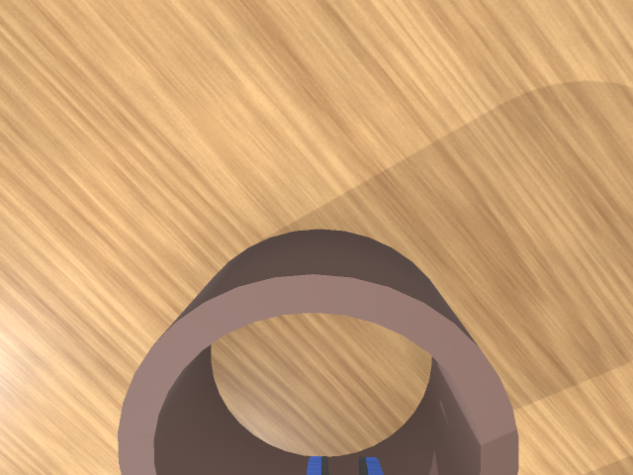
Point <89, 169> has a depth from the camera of 133 millimetres.
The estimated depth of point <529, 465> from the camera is 151 millimetres.
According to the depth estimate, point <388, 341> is 142 millimetres from the camera.
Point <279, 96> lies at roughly 126 millimetres from the camera.
